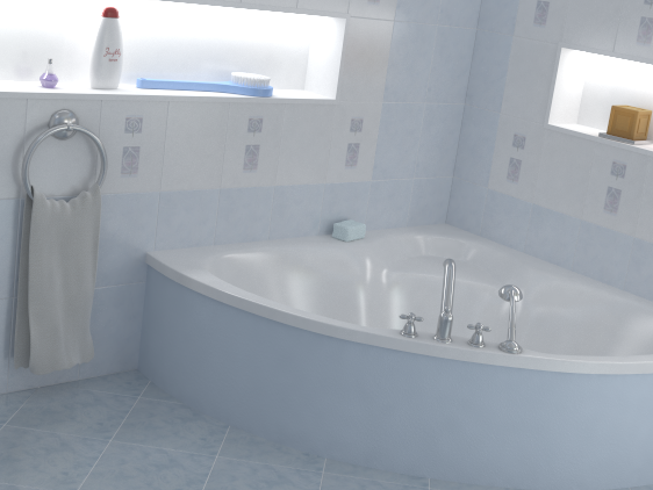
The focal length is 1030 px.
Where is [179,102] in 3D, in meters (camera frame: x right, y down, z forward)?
(-0.51, -0.49, 3.58)

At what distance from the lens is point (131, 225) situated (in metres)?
3.61

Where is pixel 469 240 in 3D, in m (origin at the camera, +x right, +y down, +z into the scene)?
(0.62, -0.02, 4.44)

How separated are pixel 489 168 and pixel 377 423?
1591mm

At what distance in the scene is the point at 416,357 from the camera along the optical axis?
10.4ft

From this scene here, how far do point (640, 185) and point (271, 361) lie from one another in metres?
1.60

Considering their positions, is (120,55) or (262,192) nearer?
(120,55)

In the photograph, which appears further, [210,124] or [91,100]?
[210,124]

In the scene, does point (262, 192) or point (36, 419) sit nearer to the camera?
point (36, 419)

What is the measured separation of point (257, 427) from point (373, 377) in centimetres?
45

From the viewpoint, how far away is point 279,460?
327 centimetres

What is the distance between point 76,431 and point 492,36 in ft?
7.76

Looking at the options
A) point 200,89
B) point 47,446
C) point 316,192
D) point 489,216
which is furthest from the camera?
point 489,216

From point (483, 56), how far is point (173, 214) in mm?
1589

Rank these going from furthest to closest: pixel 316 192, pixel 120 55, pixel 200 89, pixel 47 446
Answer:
pixel 316 192 > pixel 200 89 > pixel 120 55 > pixel 47 446

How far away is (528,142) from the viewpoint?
4279 millimetres

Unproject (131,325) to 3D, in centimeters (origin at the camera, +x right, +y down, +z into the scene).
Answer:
(-69, 29, 373)

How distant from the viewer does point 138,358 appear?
149 inches

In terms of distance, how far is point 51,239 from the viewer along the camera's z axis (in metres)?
3.36

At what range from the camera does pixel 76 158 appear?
11.1 feet

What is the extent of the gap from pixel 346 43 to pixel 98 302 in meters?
1.36

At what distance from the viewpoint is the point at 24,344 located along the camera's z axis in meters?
3.43

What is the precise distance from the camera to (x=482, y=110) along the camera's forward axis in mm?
4453
